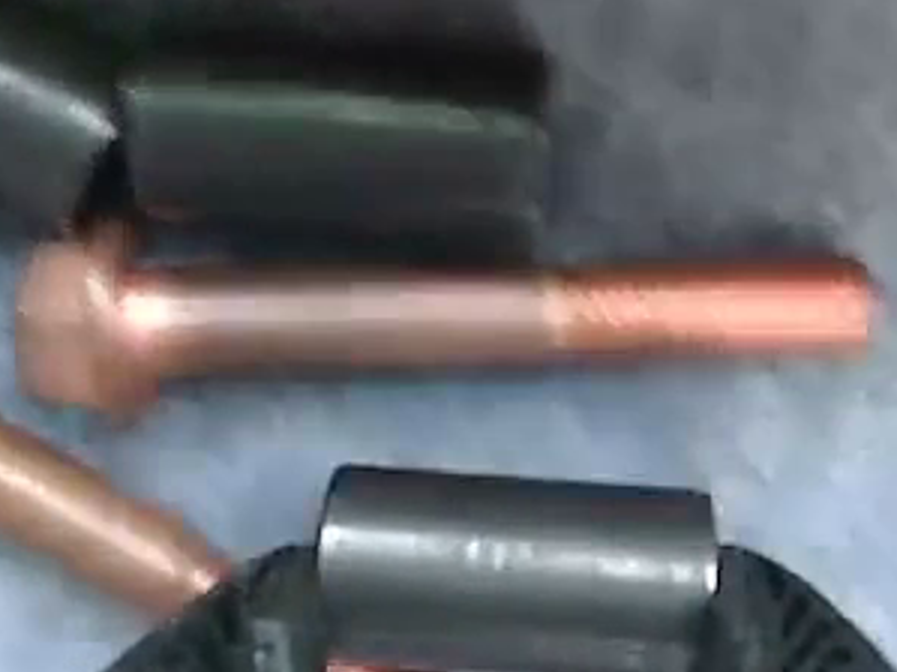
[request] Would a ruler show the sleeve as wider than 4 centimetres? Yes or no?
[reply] No.
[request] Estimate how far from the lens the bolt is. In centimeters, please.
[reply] ~12.0 centimetres.
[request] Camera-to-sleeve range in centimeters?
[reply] ~11.3 centimetres.
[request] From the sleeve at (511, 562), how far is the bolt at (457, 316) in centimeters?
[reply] ~2.2 centimetres.
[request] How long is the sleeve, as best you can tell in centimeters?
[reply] ~3.3 centimetres.
